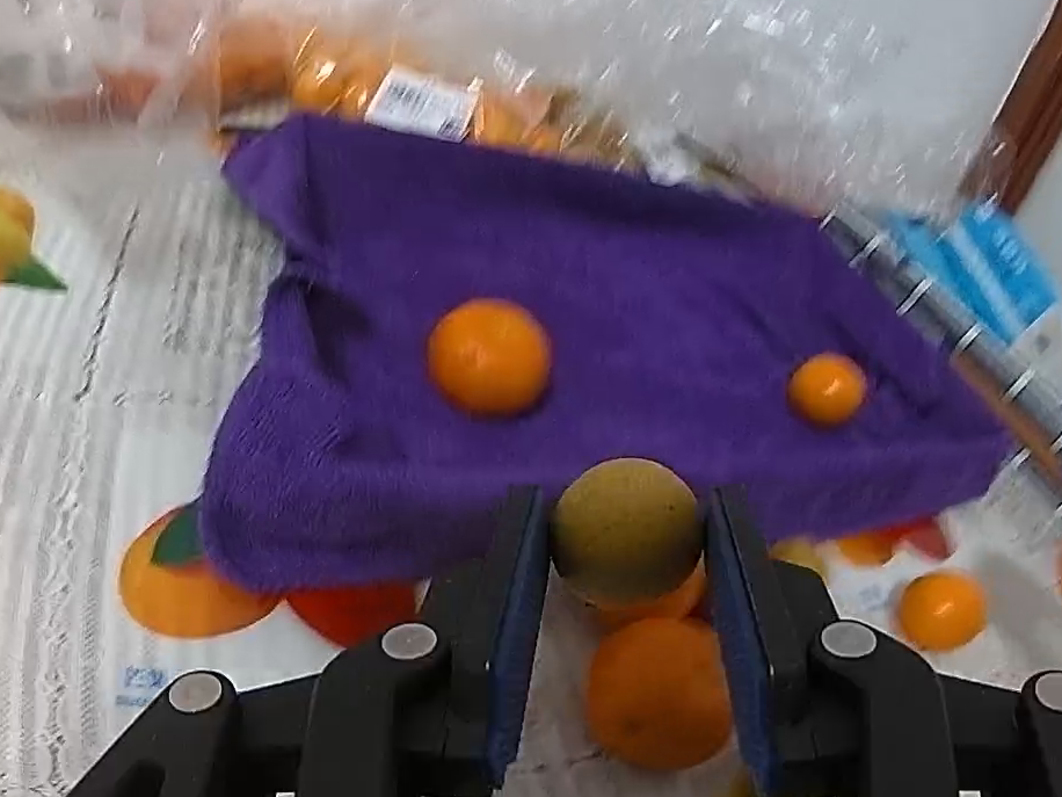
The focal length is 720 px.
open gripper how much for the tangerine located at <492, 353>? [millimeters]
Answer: ~41 millimetres
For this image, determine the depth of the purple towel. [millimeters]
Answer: ~358 millimetres
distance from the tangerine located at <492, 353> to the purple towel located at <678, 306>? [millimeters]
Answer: ~149 millimetres
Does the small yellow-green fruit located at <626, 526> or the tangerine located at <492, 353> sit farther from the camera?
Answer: the tangerine
